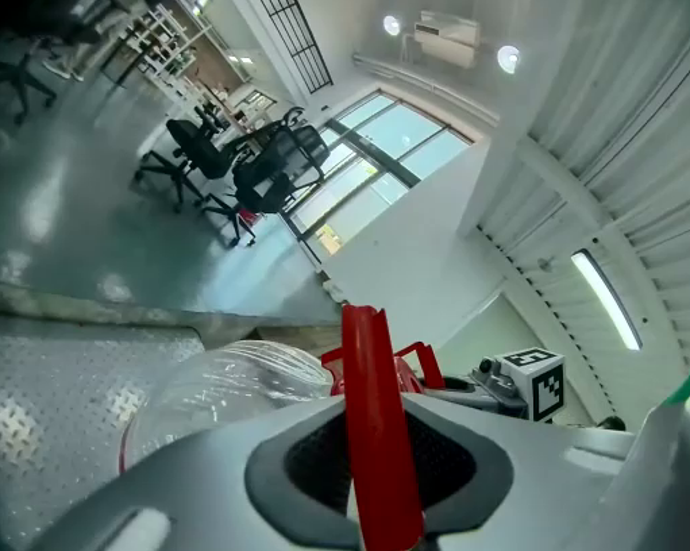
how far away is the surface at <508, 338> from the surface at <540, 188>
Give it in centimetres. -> about 234.9 cm
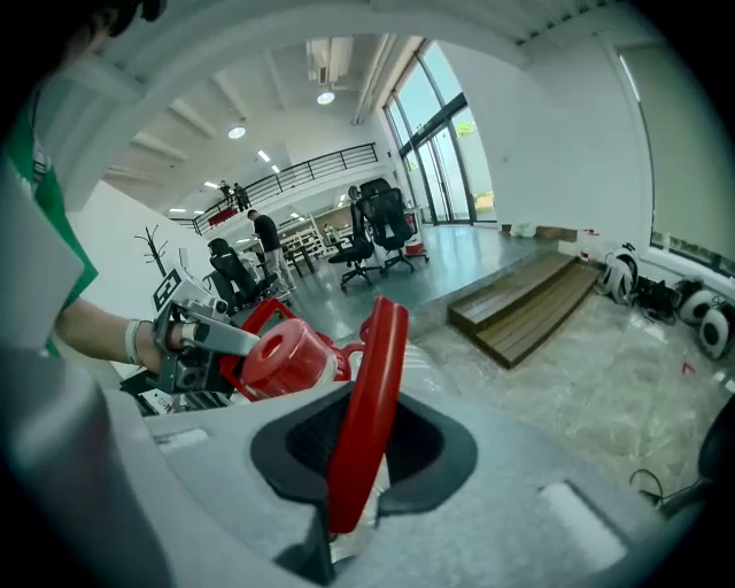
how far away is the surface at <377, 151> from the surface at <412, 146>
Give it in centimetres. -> about 214.7 cm
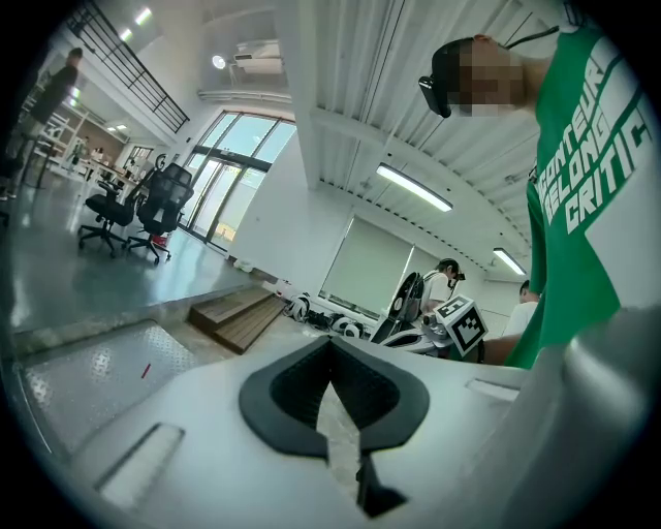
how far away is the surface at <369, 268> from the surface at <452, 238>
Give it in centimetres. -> about 213.5 cm
